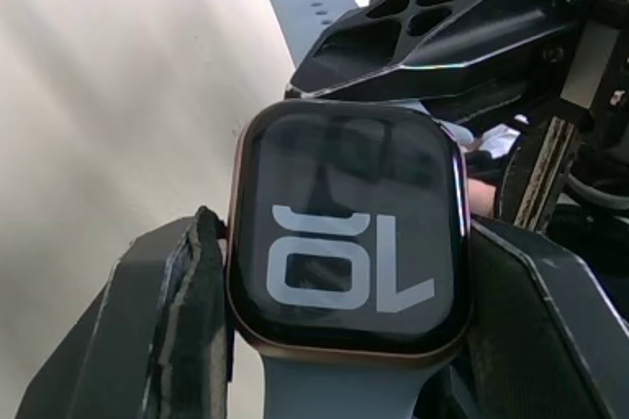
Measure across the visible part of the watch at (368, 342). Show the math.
Physical size: about 2.8 cm
Opposite edges: (249, 342), (459, 342)
Apparent size = 459 - 249 = 210 px
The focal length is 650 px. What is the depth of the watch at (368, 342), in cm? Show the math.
Distance from the camera = focal length * physical size / apparent size = 650 * 2.8 / 210 = 8.7 cm
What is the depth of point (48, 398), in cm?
6.2
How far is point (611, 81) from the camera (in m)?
0.130
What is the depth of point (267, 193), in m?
0.094
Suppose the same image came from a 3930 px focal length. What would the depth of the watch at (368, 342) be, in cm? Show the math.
Distance from the camera = focal length * physical size / apparent size = 3930 * 2.8 / 210 = 52.4 cm
